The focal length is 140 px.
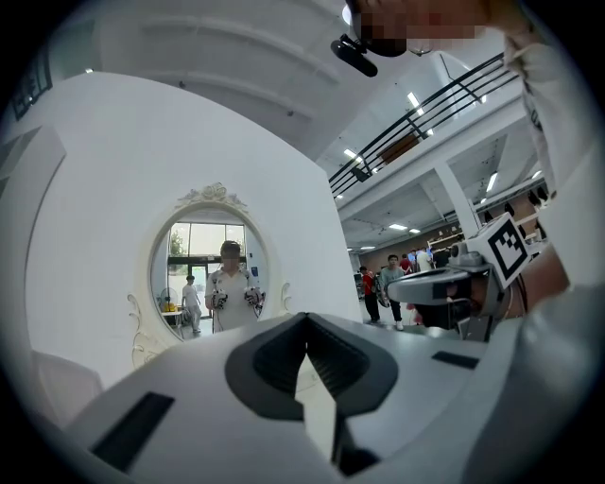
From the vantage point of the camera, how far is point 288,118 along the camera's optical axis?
3396 mm

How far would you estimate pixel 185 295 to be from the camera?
0.41 m

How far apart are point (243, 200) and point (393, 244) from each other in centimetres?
614.5

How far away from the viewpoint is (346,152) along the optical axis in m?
4.49

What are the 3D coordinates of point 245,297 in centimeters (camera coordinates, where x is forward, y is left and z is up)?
(52.5, 23.1, -22.3)

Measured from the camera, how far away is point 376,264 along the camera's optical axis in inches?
205.65

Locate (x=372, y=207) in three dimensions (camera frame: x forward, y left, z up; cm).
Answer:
(290.8, -152.0, 74.6)

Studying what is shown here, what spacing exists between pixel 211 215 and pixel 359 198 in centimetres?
288.5

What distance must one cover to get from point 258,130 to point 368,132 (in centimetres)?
466.8

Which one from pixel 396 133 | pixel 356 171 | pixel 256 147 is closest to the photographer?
pixel 256 147

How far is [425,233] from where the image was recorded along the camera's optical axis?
4.74 meters

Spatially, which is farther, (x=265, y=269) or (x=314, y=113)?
(x=314, y=113)

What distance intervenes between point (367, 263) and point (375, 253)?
1.692 ft

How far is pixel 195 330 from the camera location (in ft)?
1.27

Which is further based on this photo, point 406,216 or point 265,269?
point 406,216

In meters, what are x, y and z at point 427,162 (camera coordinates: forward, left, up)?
(1.651, -1.952, 1.251)

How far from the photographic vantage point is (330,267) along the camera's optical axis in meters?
0.82

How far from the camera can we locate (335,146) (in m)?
4.27

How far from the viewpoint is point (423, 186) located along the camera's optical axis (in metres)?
2.39

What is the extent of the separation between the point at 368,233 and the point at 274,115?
4.80 m

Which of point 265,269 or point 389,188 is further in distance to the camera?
point 389,188

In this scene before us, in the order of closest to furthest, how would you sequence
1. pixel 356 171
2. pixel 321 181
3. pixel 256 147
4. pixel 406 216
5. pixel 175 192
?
pixel 175 192
pixel 256 147
pixel 321 181
pixel 356 171
pixel 406 216

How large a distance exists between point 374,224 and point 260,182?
13.906ft
